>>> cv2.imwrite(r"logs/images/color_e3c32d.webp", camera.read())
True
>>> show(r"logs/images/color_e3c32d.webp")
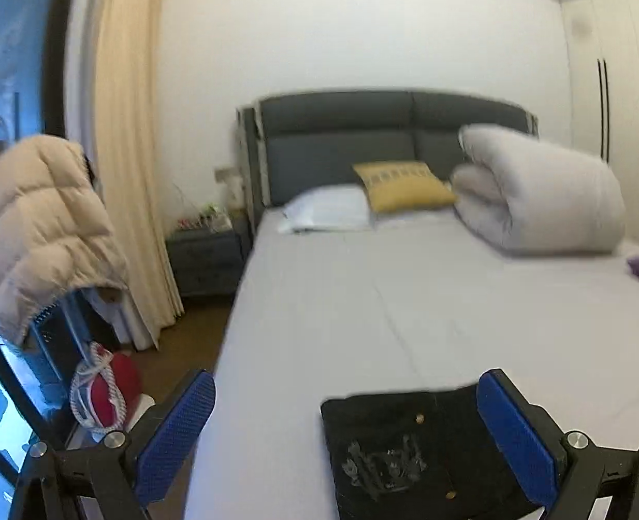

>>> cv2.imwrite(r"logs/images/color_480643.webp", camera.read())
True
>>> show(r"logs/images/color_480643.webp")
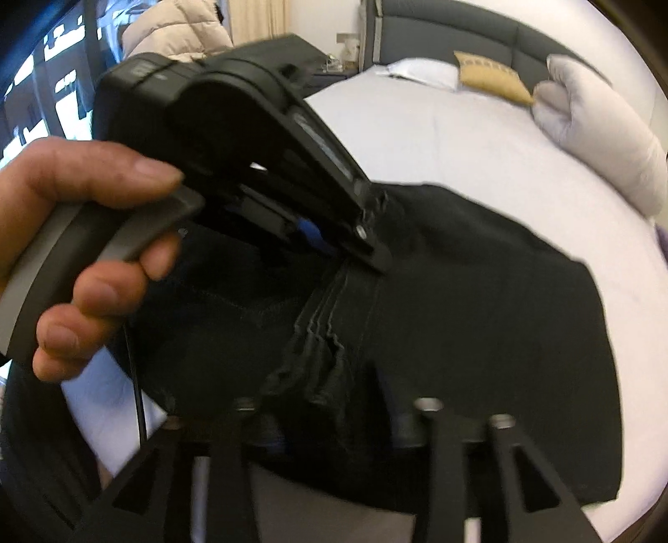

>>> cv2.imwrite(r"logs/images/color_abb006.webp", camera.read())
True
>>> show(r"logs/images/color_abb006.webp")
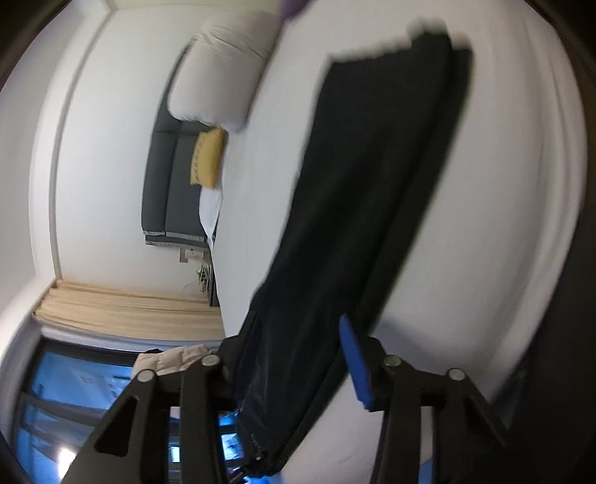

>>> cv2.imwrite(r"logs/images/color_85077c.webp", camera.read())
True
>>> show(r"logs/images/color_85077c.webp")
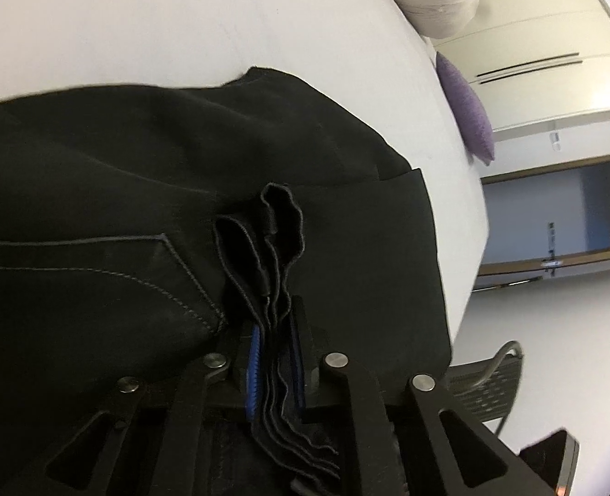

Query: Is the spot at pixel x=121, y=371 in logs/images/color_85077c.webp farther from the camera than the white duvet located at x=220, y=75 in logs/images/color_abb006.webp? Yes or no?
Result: No.
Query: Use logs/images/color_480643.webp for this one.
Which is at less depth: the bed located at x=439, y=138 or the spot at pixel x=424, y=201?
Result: The spot at pixel x=424, y=201.
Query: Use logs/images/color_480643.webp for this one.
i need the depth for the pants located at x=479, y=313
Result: 15cm.
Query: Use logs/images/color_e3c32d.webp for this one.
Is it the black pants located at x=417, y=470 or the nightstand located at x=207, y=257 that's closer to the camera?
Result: The black pants.
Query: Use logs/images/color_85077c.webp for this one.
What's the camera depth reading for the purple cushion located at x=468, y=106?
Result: 87cm.
